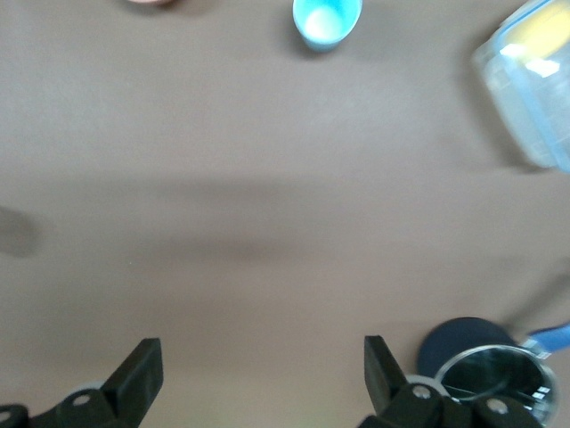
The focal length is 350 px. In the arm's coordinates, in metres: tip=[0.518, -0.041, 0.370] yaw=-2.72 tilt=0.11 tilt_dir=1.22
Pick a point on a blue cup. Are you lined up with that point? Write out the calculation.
Blue cup: pixel (323, 21)
Where the gripper would land: (296, 207)
Gap right in the image ≈ 0.037 m
Gap up in the image ≈ 0.256 m
Image right, in the arm's axes = (cos(yaw), sin(yaw)) = (cos(-2.72), sin(-2.72)) = (-0.912, -0.409)
Image up, in the arm's axes = (-sin(yaw), cos(yaw)) = (0.409, -0.912)
Move = gap right × image right + gap up × image up = 0.037 × (-0.912, -0.409) + 0.256 × (0.409, -0.912) = (0.071, -0.249) m
Target = tip + move = (0.518, -0.041) + (0.071, -0.249) = (0.589, -0.290) m
Length of the move = √(0.071² + (-0.249)²) = 0.259 m
Lined up (within 0.02 m)? 0.259 ≥ 0.02, so no
